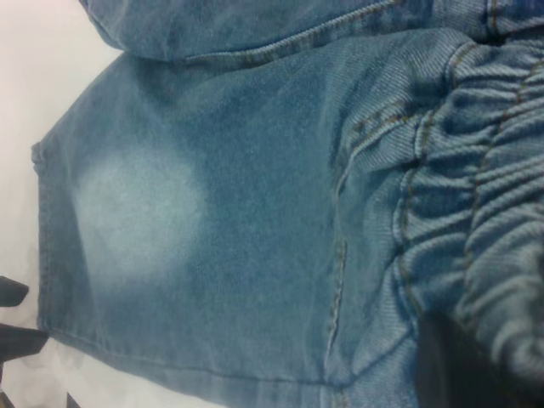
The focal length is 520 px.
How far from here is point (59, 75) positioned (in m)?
0.482

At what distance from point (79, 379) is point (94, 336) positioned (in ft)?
0.161

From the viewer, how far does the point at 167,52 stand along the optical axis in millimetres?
329

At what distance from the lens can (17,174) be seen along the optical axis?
0.552 meters

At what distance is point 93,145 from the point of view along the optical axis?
1.352 ft

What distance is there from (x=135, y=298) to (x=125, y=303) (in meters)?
0.015

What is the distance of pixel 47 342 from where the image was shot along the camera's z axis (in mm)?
485

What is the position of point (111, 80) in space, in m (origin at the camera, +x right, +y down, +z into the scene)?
(-0.119, -0.098, 0.397)

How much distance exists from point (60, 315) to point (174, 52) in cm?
27.6

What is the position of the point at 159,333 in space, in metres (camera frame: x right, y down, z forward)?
(-0.074, 0.086, 0.357)

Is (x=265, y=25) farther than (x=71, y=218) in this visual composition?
No

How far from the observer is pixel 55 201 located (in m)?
0.481

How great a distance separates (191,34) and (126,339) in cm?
22.5

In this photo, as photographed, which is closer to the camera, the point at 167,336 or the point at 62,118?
the point at 167,336

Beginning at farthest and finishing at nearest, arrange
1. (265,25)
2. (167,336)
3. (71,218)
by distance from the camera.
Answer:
(71,218) > (167,336) > (265,25)

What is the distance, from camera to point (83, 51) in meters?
0.450

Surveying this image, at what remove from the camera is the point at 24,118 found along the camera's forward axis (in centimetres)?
54.2

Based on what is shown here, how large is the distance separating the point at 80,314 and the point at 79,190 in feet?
0.351

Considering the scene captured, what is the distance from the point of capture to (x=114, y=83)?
0.393 metres

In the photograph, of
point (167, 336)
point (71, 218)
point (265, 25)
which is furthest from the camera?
point (71, 218)

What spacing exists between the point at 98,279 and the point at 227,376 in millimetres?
160

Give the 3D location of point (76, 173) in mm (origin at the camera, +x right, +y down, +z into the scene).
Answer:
(-158, -29, 432)
